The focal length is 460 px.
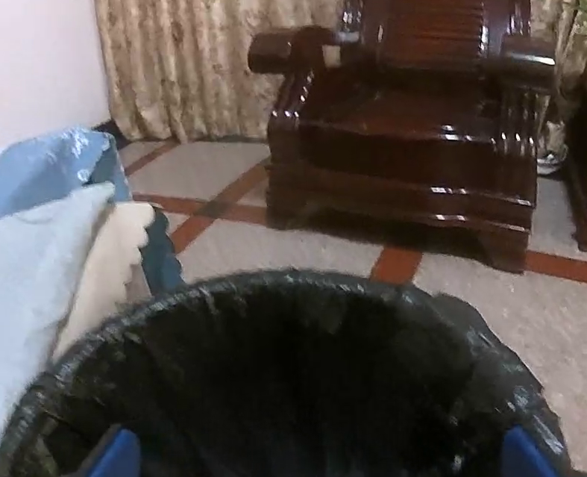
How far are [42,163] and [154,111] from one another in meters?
1.745

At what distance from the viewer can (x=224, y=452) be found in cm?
38.5

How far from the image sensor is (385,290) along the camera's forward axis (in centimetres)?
32.5

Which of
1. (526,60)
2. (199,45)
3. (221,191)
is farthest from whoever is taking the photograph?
(199,45)

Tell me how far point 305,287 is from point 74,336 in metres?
0.220

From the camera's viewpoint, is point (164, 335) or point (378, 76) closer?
point (164, 335)

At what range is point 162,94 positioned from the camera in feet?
8.049

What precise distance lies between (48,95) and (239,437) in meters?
2.436

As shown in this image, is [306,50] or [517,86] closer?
[517,86]

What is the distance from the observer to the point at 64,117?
2.327 metres

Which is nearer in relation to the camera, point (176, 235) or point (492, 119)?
point (492, 119)

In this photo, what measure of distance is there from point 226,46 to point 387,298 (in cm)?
216.5

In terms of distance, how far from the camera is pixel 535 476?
3.22 inches

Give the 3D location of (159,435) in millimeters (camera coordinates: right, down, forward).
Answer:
(-115, 161, 347)

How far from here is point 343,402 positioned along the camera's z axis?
35.8 centimetres

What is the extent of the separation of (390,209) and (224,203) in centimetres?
70.8

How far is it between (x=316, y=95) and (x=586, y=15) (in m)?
1.042

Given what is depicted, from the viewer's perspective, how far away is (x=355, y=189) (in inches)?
51.10

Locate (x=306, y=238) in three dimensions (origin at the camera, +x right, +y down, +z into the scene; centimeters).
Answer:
(4.2, 0.0, 143.7)

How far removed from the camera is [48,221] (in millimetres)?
543

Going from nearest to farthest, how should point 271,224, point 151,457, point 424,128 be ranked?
point 151,457
point 424,128
point 271,224

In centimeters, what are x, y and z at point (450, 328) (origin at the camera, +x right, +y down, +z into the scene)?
(10.2, 5.7, 28.2)

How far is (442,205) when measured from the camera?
3.933 ft
